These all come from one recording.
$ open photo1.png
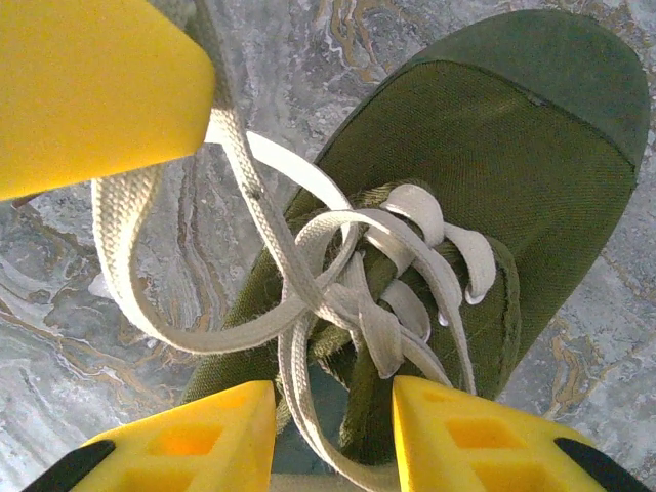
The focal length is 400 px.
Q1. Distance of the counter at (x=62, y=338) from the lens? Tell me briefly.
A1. It's about 17.2 cm away.

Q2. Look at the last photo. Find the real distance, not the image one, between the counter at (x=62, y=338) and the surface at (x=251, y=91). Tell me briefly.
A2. roughly 13.6 cm

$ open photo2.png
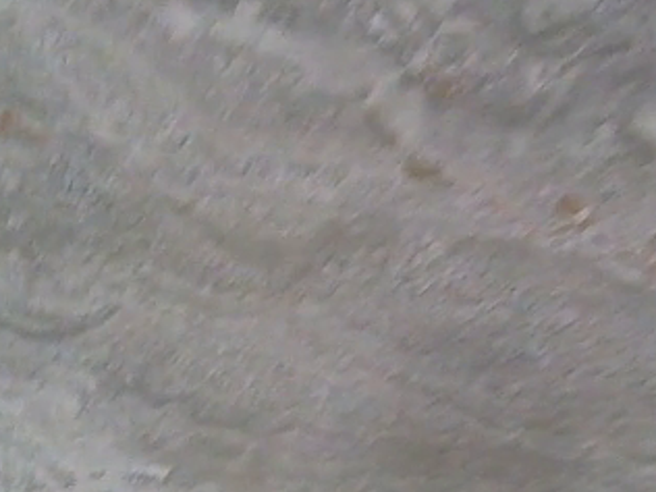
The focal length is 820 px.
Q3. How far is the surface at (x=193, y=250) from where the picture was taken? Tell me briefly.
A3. Depth: 19.5 cm.

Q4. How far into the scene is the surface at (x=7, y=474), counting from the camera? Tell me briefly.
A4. About 19.5 cm.

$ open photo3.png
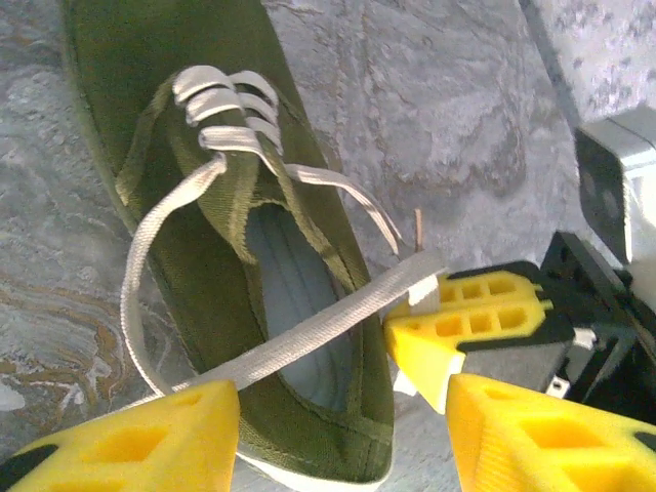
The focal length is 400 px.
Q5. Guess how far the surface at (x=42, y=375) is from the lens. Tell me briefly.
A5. The depth is 14.6 cm.

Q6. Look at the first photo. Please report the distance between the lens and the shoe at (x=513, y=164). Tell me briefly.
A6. It's roughly 12.9 cm from the lens.

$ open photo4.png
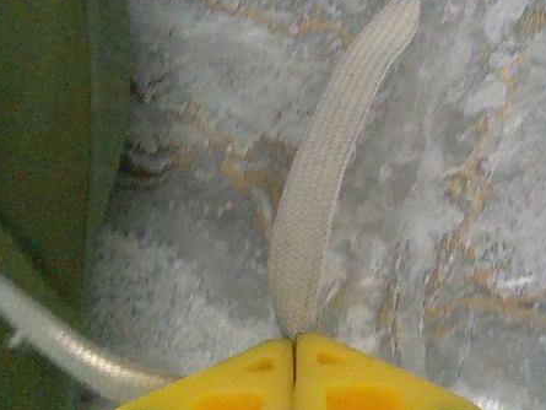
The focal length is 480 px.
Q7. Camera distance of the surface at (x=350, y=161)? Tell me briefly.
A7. About 12.6 cm from the camera.

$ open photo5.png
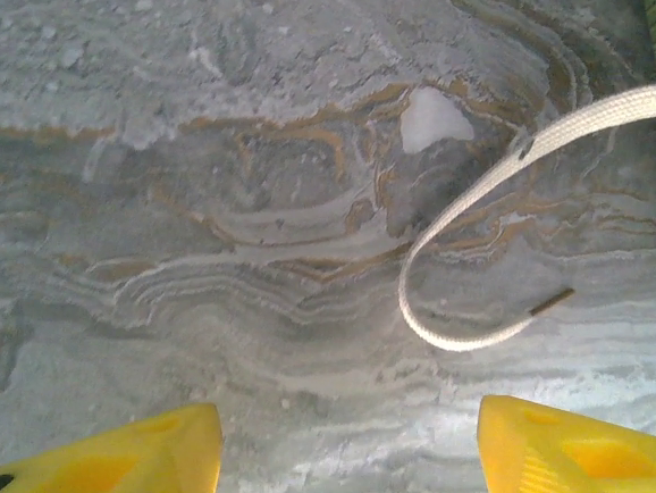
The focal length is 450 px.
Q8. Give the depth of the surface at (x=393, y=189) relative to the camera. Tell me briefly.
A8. Roughly 12.6 cm.

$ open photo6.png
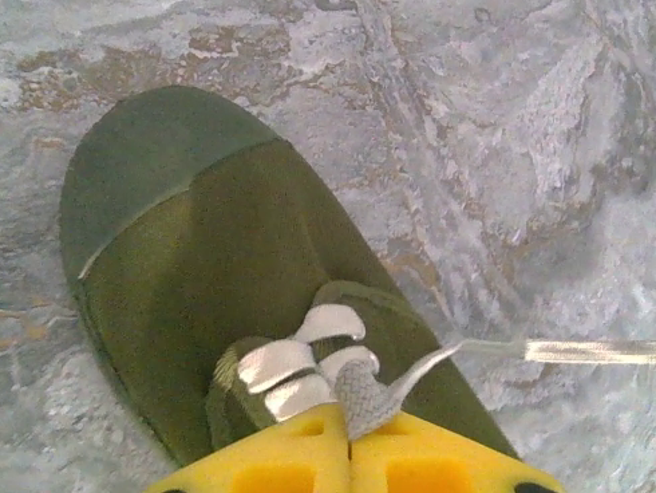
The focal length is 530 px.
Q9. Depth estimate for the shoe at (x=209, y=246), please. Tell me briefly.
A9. Approximately 16.8 cm.

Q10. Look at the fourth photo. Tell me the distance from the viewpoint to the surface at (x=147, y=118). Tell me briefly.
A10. Its depth is about 13.0 cm.

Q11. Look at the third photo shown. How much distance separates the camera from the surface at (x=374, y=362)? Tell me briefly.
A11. Somewhere near 17.0 cm.

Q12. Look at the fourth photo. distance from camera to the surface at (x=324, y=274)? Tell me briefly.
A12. The depth is 13.3 cm.

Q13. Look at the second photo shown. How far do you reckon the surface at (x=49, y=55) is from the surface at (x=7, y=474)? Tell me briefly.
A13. Just about 9.9 cm.

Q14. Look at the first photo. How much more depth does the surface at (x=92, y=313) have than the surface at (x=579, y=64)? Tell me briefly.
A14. Around 3.7 cm, I think.

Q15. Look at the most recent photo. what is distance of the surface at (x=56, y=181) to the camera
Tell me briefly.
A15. The surface at (x=56, y=181) sits about 19.4 cm away.

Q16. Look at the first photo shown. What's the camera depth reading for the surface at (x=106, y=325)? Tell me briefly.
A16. Depth: 17.2 cm.

